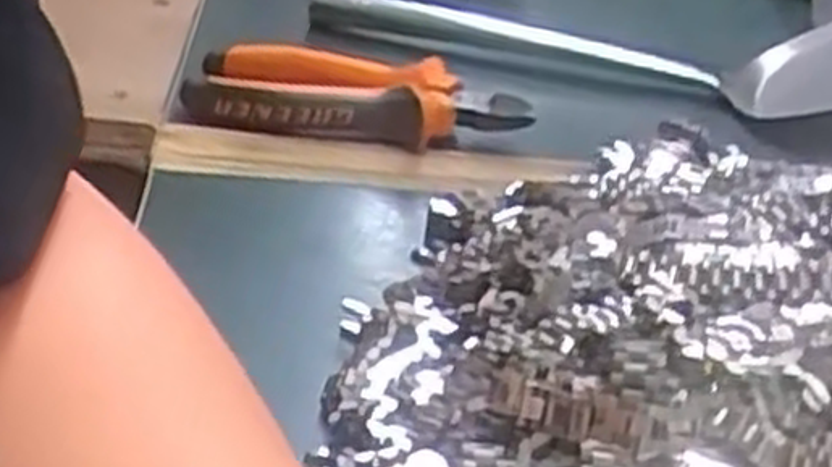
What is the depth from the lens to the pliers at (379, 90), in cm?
56.8
